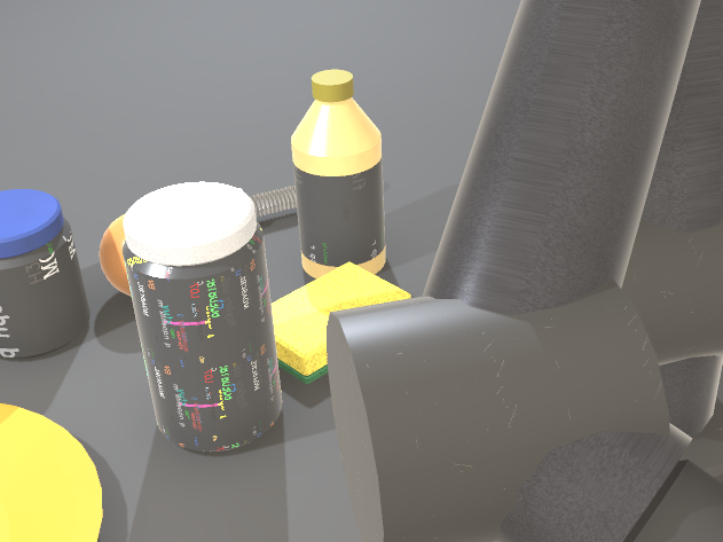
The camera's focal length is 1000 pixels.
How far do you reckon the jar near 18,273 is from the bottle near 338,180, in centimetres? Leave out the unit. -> 22.9
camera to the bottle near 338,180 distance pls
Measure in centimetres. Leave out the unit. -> 72.5
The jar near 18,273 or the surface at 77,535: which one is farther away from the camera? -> jar near 18,273
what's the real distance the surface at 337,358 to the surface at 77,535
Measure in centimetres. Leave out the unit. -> 23.5
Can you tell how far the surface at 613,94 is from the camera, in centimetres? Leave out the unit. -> 40.0
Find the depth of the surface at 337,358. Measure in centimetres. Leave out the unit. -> 39.9
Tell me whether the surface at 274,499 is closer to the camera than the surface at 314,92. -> Yes
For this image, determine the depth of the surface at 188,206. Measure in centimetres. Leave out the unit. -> 57.1
